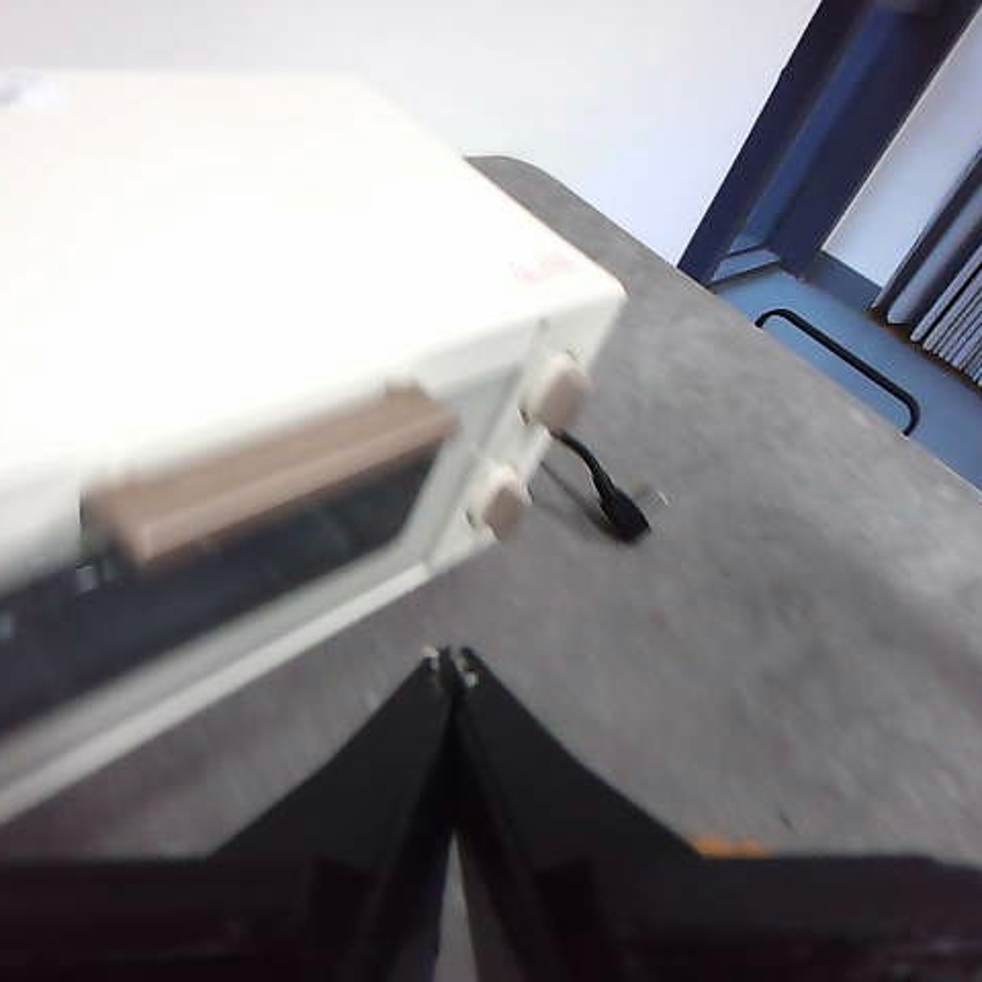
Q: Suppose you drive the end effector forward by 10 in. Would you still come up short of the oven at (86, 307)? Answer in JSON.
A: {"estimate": false}
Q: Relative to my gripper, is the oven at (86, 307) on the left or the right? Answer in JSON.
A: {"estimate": "left"}
